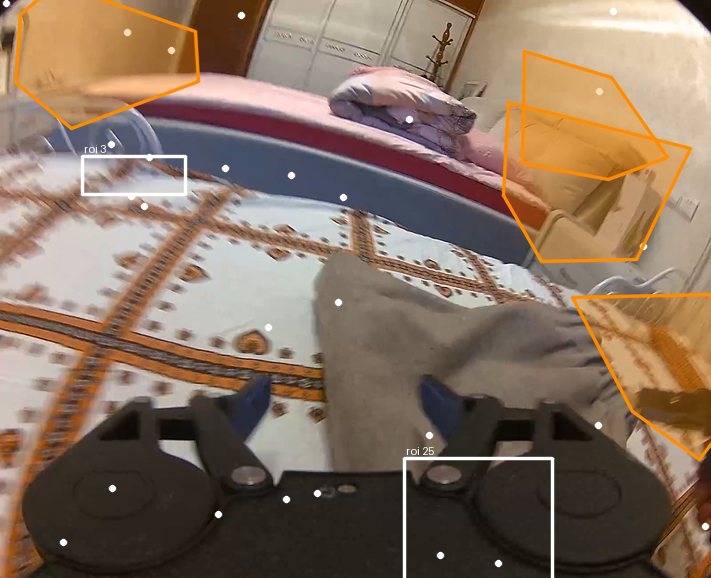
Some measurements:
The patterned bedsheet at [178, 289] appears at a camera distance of 0.24 m.
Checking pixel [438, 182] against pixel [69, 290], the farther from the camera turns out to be pixel [438, 182].
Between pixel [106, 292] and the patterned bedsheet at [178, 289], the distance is 0.06 m.
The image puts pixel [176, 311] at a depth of 0.22 m.
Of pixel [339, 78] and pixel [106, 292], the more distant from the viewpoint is pixel [339, 78].
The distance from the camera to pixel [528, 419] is 0.08 m.
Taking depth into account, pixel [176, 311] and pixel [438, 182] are 0.99 m apart.
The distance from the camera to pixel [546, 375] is 0.21 m.
